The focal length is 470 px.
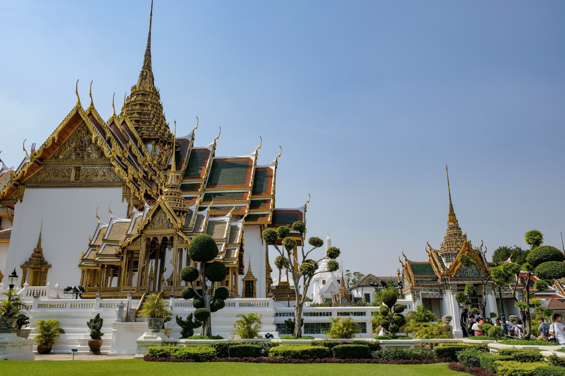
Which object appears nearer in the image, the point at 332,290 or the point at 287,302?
the point at 287,302

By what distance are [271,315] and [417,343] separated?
4222mm

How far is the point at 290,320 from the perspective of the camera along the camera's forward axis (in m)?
12.8

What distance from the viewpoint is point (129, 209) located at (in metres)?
19.4

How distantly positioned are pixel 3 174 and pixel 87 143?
898 centimetres

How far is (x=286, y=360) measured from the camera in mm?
8883

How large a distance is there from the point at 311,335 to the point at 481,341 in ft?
15.9

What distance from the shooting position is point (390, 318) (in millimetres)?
11391

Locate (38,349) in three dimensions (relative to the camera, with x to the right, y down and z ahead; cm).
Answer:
(-593, 394, 1140)

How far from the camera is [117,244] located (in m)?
15.5

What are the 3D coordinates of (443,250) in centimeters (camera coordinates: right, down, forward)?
(724, 283, 2108)

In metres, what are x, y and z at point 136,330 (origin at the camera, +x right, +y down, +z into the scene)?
(-3.53, 3.46, 11.35)

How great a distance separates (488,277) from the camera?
61.3ft

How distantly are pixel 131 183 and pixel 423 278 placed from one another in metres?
12.8

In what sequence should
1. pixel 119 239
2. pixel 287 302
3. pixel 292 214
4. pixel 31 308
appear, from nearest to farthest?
pixel 31 308
pixel 119 239
pixel 287 302
pixel 292 214

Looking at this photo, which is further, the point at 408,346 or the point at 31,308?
the point at 31,308

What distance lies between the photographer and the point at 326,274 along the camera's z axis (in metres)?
62.8

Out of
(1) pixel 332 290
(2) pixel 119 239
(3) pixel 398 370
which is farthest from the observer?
(1) pixel 332 290

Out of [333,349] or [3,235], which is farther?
[3,235]

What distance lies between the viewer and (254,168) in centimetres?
2483

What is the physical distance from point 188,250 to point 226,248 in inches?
146

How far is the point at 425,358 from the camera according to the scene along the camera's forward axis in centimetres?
930

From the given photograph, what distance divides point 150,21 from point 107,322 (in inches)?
1089
